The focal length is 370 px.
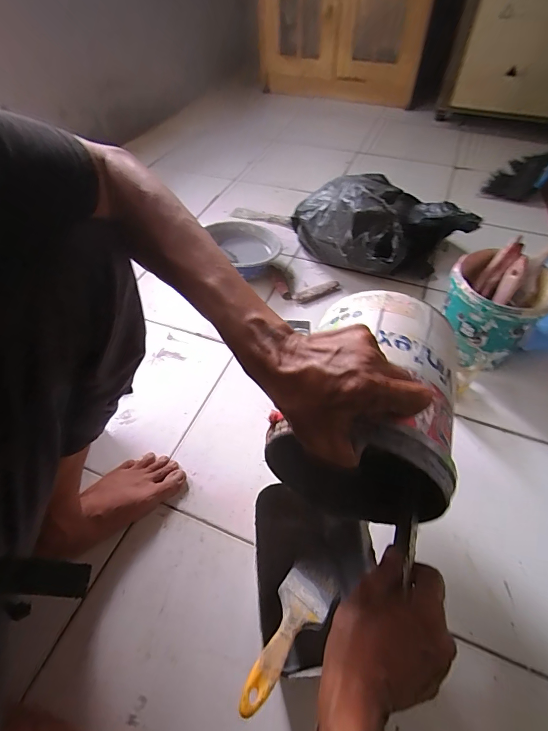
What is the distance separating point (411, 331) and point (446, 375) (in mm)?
55

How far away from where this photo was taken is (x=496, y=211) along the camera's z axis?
1054 mm

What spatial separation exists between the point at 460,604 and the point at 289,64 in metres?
1.929

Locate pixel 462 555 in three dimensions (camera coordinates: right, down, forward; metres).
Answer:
(0.261, 0.262, 0.511)

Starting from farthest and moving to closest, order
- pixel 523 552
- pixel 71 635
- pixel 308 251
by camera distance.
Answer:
pixel 308 251 > pixel 523 552 > pixel 71 635

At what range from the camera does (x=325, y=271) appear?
87.3 cm

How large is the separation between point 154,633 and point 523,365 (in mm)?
729

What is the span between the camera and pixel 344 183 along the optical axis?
806 mm

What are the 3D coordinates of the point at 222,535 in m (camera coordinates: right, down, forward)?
(-0.073, 0.241, 0.526)

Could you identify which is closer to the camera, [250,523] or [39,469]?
[39,469]

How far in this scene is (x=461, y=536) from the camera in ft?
1.729

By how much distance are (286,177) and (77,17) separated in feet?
2.754

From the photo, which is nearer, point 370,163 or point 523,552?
point 523,552

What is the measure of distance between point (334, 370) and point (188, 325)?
0.560m

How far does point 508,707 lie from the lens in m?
0.414

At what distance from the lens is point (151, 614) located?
465 millimetres

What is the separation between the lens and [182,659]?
0.441m

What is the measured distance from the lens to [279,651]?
370mm

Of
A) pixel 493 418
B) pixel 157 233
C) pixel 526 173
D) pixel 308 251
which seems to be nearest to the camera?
pixel 157 233

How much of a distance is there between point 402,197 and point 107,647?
102.2cm

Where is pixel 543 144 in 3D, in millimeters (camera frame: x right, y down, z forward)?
(896, -733, 1227)

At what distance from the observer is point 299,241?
90.4cm

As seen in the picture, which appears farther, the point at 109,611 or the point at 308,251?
the point at 308,251
